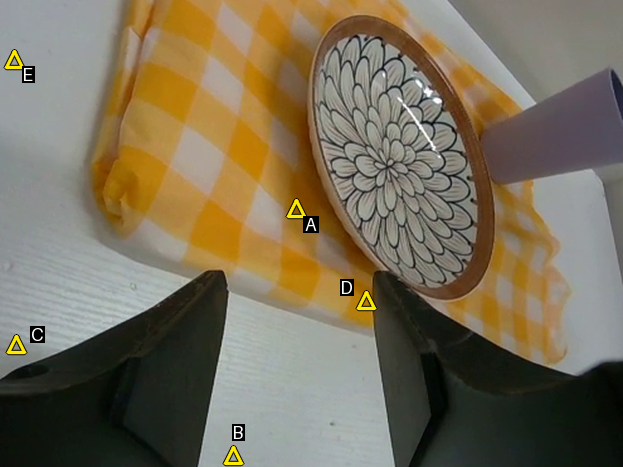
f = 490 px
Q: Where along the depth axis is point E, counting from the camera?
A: 21 cm
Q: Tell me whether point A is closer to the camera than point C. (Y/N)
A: N
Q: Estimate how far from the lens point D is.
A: 30 cm
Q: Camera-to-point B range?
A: 23 cm
